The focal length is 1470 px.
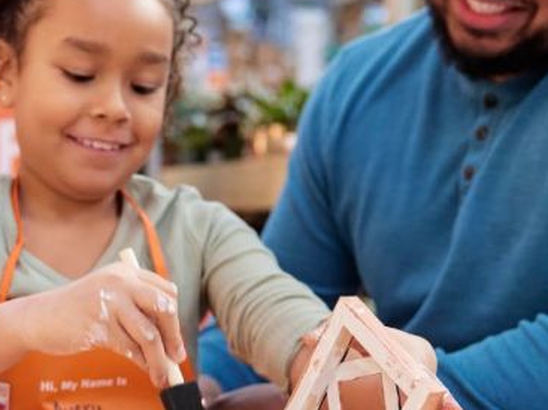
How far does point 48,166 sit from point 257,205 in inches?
153

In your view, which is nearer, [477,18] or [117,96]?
[117,96]

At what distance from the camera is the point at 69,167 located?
180cm

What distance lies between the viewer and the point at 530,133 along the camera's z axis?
2.05 m

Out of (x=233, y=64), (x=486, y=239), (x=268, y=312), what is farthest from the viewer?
(x=233, y=64)

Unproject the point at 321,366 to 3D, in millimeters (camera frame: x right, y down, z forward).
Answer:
(41, 139, 1259)

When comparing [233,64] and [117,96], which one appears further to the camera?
[233,64]

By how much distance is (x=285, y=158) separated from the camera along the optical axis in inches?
208

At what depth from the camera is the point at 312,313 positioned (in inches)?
66.1

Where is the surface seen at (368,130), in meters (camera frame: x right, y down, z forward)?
(0.15, -0.12, 2.30)

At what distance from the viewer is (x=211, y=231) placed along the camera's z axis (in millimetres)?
1915

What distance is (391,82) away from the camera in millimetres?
2335

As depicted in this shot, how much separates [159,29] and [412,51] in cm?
65

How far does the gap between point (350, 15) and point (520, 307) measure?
8.33m

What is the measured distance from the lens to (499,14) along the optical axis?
207 cm

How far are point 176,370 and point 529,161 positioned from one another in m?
0.95

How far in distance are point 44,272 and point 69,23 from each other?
1.01 feet

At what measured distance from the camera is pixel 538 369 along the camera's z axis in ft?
5.92

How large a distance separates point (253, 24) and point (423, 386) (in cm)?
1045

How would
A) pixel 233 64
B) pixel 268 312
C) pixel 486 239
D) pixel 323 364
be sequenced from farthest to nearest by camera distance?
1. pixel 233 64
2. pixel 486 239
3. pixel 268 312
4. pixel 323 364

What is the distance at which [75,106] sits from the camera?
176cm

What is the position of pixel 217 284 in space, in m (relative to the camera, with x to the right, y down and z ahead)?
(-0.07, 0.10, 1.85)

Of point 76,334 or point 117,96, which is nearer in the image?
point 76,334
